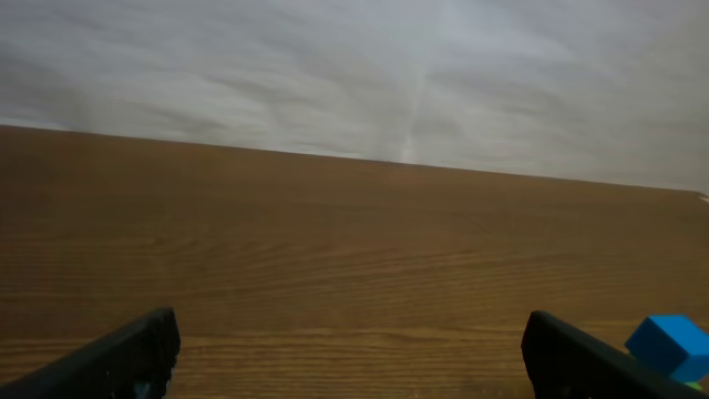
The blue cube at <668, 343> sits 0.23 meters from the gripper's fingertips.
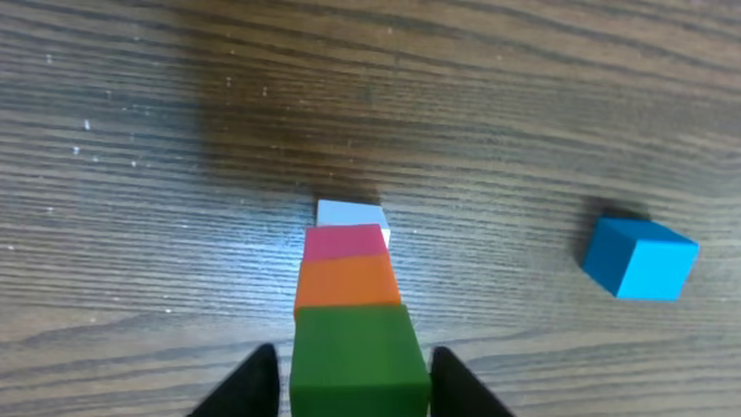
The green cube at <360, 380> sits 0.02 meters from the gripper's fingertips.
